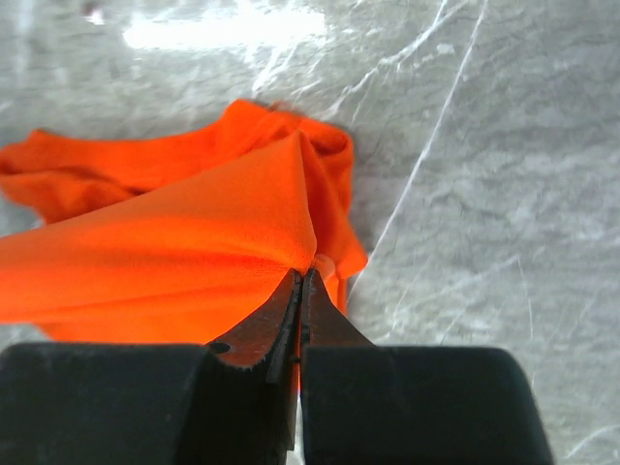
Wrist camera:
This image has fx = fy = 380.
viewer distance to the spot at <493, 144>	21.5 cm
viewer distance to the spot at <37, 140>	26.2 cm
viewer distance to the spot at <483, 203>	23.1 cm
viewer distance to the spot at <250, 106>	22.1 cm
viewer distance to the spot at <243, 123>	22.6 cm
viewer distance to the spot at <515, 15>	18.7 cm
